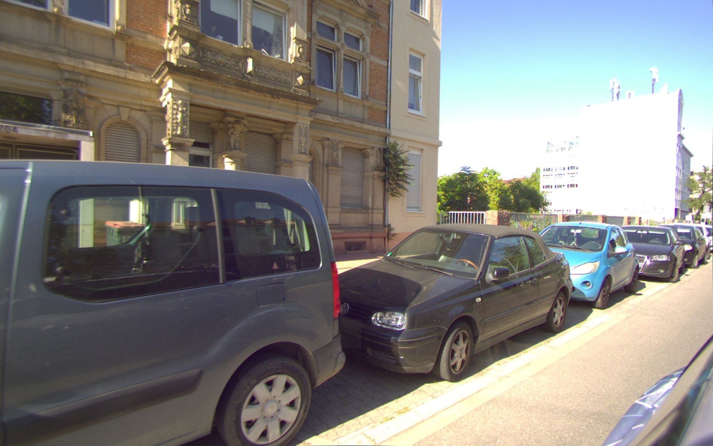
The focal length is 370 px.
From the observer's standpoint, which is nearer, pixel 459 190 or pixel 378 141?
pixel 378 141

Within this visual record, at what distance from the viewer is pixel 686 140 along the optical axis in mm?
63291

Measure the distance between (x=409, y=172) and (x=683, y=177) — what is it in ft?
233

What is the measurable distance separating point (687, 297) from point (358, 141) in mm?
9308

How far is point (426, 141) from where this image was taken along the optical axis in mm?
14785

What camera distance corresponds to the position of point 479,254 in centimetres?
405

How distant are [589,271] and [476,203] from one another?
31.5 meters

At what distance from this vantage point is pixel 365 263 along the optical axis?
15.5 ft

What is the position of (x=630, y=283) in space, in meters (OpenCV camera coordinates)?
(6.09, 1.36, 8.05)

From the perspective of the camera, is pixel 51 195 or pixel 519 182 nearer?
pixel 51 195

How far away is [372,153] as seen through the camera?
13.2 m

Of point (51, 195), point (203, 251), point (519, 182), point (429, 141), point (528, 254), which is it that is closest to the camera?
point (51, 195)

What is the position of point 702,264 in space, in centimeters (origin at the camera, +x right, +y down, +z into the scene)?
(1221, 153, 1284)

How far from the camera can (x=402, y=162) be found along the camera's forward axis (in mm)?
13522

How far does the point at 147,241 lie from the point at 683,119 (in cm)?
8289

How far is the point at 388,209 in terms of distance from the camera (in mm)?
13569

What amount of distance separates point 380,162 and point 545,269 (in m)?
9.03

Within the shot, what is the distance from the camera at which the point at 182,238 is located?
6.79 ft

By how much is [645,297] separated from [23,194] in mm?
9683

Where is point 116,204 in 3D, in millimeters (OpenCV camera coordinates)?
(-1221, -73, 1911)

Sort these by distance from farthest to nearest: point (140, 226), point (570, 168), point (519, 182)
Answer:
point (570, 168), point (519, 182), point (140, 226)

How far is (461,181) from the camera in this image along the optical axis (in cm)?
3589

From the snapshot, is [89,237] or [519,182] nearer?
[89,237]
